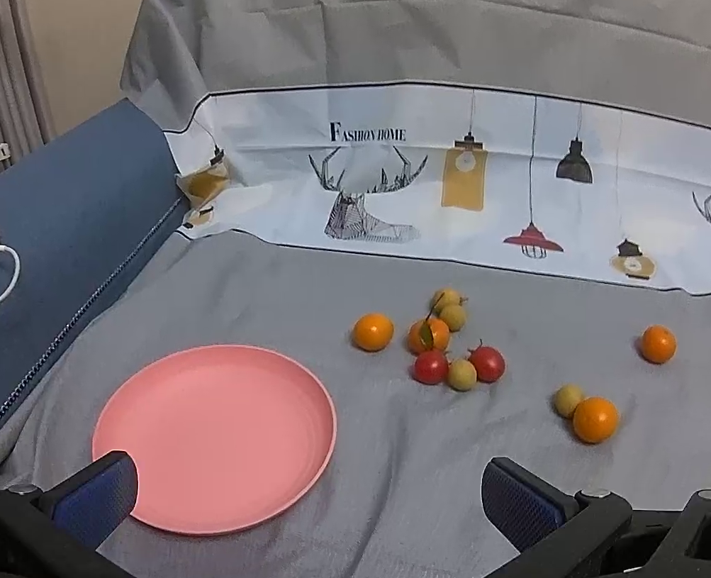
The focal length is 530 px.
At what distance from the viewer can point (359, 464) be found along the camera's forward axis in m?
0.400

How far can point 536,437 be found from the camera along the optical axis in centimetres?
41.8

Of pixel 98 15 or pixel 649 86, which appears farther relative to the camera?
pixel 98 15

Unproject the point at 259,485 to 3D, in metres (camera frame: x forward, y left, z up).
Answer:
(0.377, 0.072, -0.148)

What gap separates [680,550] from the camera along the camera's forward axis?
6.3cm

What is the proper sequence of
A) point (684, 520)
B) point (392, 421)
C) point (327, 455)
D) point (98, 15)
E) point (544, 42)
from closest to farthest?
1. point (684, 520)
2. point (327, 455)
3. point (392, 421)
4. point (544, 42)
5. point (98, 15)

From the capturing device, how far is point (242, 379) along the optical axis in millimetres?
466

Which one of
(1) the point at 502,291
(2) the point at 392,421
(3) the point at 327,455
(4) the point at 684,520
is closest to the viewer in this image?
(4) the point at 684,520

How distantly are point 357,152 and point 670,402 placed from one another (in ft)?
1.740

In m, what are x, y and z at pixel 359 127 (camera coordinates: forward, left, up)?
(0.746, -0.008, 0.234)

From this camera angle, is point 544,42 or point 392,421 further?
point 544,42

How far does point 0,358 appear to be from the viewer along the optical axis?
0.387 metres

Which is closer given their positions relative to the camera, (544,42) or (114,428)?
(114,428)

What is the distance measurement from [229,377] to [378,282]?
0.720ft

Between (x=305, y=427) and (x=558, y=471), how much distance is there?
0.211 m

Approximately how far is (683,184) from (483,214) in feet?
1.107

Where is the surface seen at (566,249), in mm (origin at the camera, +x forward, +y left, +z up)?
(661, -278, 55)

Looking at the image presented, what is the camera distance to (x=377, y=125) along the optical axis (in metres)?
0.733

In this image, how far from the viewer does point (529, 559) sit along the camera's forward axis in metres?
0.068

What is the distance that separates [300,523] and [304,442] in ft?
0.236

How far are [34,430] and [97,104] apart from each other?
872 mm

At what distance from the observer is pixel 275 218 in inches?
28.57

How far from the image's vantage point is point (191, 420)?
428 mm
